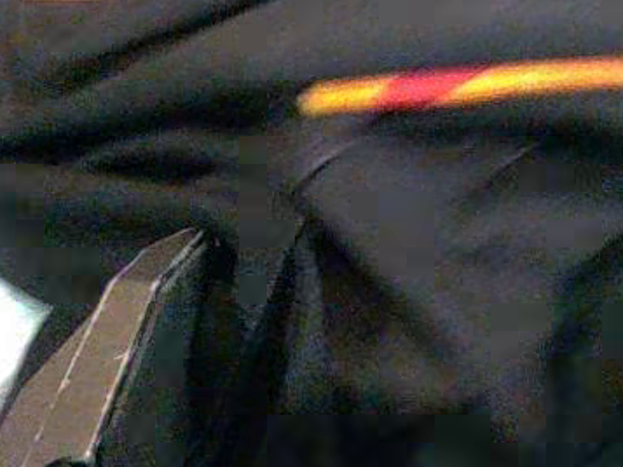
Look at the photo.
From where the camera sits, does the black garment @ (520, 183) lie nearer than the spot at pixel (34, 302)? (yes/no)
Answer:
yes
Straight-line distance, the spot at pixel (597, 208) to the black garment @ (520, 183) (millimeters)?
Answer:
12 mm
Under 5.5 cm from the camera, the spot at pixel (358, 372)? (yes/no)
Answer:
no
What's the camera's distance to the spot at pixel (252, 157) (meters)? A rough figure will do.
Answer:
0.11 m
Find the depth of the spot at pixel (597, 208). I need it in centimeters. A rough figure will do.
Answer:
10 cm
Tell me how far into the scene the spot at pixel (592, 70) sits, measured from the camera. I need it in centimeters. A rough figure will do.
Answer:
10 cm
